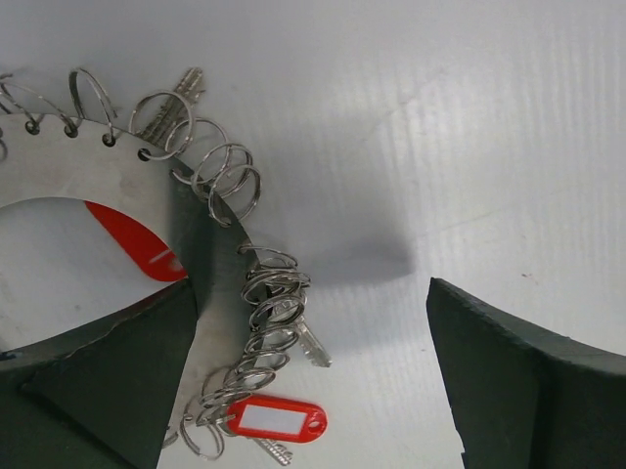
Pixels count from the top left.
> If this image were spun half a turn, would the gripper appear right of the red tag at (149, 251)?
No
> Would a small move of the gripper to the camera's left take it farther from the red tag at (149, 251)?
No
